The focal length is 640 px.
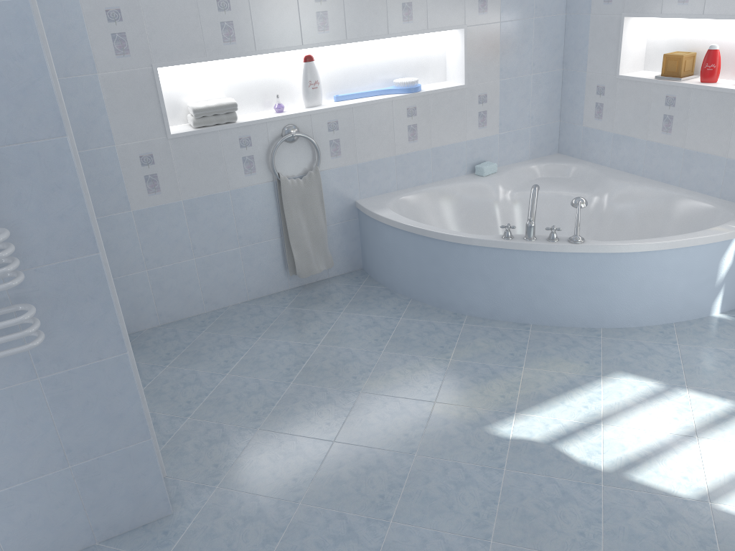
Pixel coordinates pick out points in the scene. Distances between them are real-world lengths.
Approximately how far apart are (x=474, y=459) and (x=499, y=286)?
3.49ft

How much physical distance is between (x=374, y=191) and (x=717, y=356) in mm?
1995

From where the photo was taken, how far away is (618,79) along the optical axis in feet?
12.3

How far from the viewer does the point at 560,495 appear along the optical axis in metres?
2.18

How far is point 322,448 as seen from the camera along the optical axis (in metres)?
2.48

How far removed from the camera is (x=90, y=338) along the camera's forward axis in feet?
6.16

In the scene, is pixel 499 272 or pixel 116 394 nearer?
pixel 116 394

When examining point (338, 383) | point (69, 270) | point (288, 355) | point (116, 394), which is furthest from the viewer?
point (288, 355)

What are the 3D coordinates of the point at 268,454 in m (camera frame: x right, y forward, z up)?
(-0.39, 2.48, -0.70)

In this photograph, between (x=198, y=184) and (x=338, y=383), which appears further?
(x=198, y=184)

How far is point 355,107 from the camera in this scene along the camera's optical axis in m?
3.56

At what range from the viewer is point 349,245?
12.7 ft

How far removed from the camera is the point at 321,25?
3305 millimetres

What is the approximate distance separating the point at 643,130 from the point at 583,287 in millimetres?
1226

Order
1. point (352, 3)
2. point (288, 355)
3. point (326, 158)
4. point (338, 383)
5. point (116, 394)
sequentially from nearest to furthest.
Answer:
point (116, 394)
point (338, 383)
point (288, 355)
point (352, 3)
point (326, 158)

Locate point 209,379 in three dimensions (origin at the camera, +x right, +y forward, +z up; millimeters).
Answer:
(-737, 2977, -485)

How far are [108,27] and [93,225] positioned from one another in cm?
136

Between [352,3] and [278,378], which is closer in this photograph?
[278,378]

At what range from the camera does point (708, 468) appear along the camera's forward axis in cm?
224

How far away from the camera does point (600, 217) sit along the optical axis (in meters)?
3.76

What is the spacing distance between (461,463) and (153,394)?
144 centimetres

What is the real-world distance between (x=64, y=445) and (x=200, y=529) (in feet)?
1.77

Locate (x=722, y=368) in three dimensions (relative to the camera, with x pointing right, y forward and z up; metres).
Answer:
(1.54, 2.76, -0.40)
